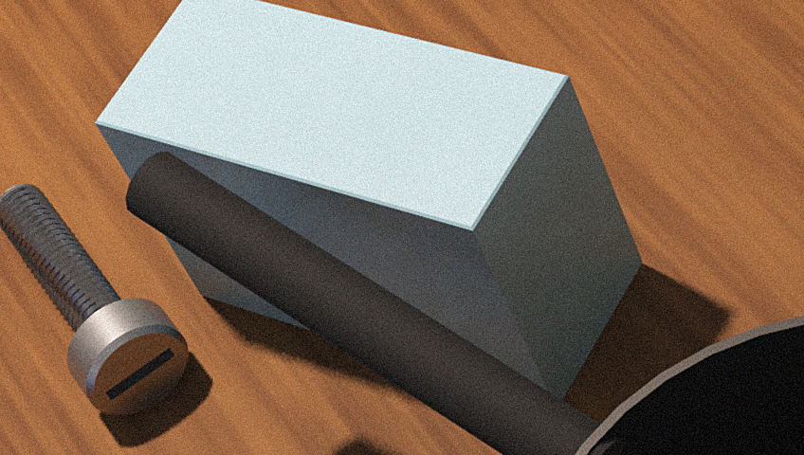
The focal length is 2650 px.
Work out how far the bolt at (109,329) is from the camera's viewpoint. Looks like 87.7 centimetres.
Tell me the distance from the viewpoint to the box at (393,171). About 79.9 centimetres.
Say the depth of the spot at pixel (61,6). Maybe 104.0 centimetres.
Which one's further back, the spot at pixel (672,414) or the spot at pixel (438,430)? The spot at pixel (438,430) is further away.
